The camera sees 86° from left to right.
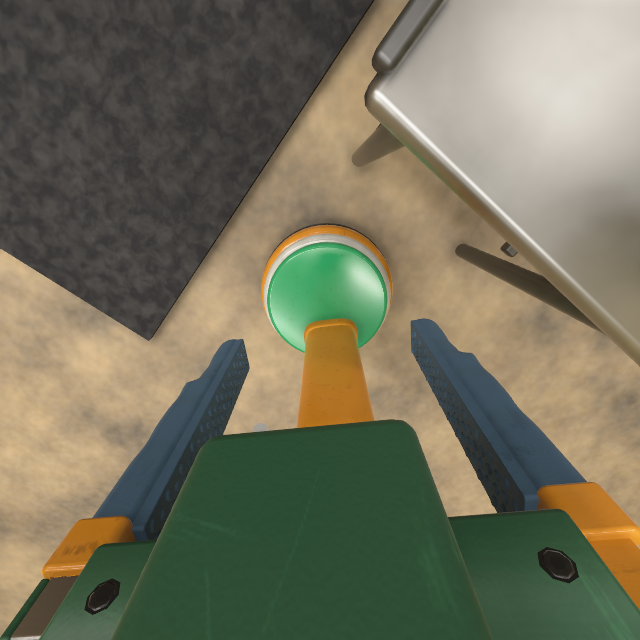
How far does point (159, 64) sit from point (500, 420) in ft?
3.92

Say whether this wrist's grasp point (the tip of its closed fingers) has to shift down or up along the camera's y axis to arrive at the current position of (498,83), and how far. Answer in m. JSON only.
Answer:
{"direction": "up", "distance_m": 0.221}

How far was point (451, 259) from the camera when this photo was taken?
1.14 m

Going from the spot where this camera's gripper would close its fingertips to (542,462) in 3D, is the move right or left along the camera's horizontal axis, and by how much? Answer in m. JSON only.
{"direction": "right", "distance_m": 0.046}

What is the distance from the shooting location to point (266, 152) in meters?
0.99

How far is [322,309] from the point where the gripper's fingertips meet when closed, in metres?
0.82

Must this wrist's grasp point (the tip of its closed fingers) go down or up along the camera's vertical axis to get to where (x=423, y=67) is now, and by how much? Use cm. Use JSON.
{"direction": "up", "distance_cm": 23.2}

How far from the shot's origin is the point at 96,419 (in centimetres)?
138.8

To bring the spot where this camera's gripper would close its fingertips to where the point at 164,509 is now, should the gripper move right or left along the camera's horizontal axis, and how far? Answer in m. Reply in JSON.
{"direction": "left", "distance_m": 0.042}

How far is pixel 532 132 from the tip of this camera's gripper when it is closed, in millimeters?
305

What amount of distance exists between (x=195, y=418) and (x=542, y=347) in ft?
4.70

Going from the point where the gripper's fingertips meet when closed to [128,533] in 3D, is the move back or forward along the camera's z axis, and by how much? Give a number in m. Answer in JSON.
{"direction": "back", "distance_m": 0.095}

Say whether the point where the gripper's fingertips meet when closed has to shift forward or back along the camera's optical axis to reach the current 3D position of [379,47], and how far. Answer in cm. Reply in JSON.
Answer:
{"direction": "forward", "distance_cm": 11.4}

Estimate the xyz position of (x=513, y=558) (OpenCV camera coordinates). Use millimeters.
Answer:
(28, 35, 50)

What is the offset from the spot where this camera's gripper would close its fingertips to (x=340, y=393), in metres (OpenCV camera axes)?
(0.036, 0.129, 0.486)

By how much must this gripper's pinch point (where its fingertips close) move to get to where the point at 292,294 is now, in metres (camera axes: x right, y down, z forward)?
(-0.083, -0.085, 0.807)

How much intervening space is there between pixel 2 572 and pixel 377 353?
223.9 cm

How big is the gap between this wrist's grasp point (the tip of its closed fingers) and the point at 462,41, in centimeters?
30.1

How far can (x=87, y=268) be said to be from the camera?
1.13 meters

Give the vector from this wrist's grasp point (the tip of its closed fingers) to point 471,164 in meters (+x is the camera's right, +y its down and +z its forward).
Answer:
(0.141, -0.161, 0.157)
